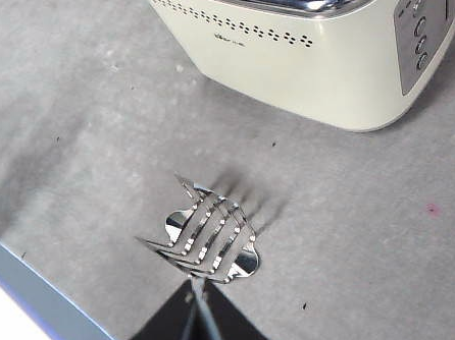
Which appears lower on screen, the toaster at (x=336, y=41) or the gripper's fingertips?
the gripper's fingertips

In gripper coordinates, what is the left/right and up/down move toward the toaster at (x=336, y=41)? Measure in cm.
right 9.0 cm / up 6.1 cm

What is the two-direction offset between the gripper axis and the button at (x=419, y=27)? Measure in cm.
right 15.7 cm / up 6.9 cm

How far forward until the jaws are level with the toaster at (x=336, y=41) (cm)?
~21.8 cm

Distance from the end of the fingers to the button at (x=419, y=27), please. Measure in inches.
~11.8 in

